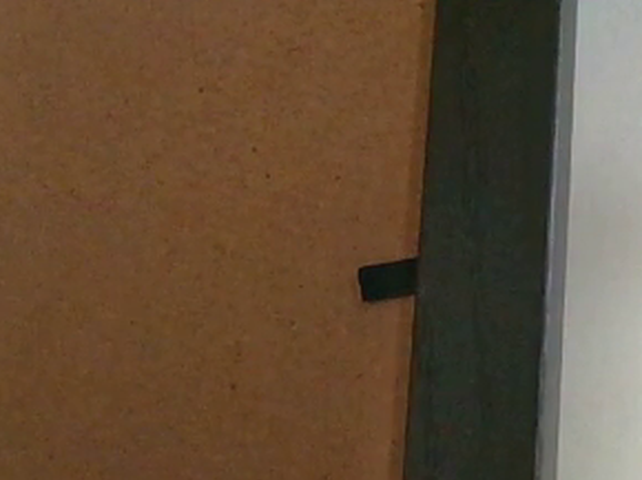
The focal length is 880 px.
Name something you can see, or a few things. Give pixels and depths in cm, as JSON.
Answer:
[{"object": "black rail", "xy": [490, 180], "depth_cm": 10.4}]

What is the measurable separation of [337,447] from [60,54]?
2.85 inches

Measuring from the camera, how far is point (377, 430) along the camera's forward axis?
0.112m

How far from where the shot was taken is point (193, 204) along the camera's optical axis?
0.415ft

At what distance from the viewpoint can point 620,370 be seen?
123 millimetres

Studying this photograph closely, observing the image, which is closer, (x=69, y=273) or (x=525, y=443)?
(x=525, y=443)

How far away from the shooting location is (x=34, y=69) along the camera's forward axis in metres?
0.140

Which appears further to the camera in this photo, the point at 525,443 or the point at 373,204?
the point at 373,204

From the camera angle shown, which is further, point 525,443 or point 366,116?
point 366,116

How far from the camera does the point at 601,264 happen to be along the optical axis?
127 mm

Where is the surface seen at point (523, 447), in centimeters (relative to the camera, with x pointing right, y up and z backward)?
(2.3, -2.4, -9.6)

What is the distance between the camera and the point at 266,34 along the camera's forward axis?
0.417ft

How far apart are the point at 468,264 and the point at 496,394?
0.052 ft

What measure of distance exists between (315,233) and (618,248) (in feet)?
0.149

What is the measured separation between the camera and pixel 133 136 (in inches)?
5.18

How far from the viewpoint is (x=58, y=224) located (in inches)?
5.26

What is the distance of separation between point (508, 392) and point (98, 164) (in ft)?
0.227

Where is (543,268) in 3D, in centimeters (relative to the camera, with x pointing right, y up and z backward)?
(2.6, -0.3, -10.0)
